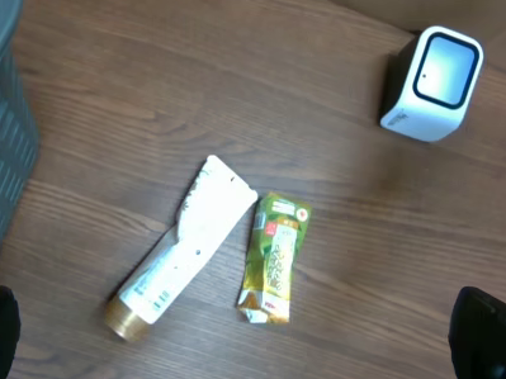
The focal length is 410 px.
Q: How long do you think the packet at [283, 213] is? (Unit: inches)
A: 5.5 inches.
Q: The packet at [283, 213] width? (Unit: inches)
A: 1.9 inches.
Q: Find the distance between the packet at [283, 213] and the tube at [221, 197]. (Unit: inches)
A: 2.8 inches.
Q: what depth is the tube at [221, 197] at
(Unit: inches)
A: 18.3 inches.
Q: Compute the depth of the packet at [283, 213] in camera coordinates. (Unit: inches)
A: 18.0 inches.
